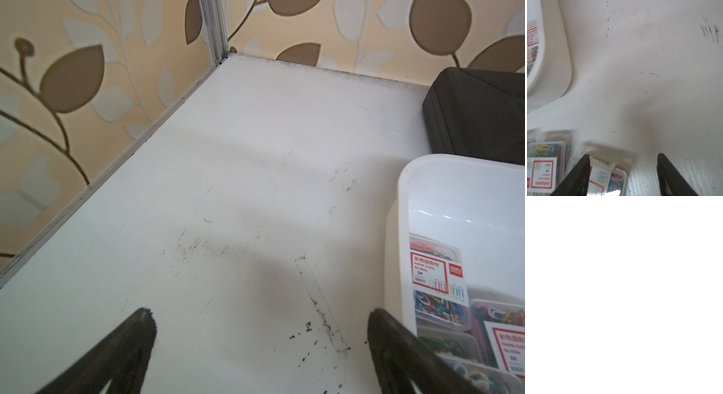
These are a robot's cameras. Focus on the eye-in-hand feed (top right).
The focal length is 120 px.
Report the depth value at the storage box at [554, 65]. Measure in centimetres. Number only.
13.7
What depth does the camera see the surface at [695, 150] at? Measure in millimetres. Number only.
135
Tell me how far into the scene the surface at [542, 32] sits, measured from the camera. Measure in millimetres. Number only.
122
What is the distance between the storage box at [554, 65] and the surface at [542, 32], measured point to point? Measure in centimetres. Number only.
3.3
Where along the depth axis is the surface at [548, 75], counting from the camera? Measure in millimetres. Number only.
130
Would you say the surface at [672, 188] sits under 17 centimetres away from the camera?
yes
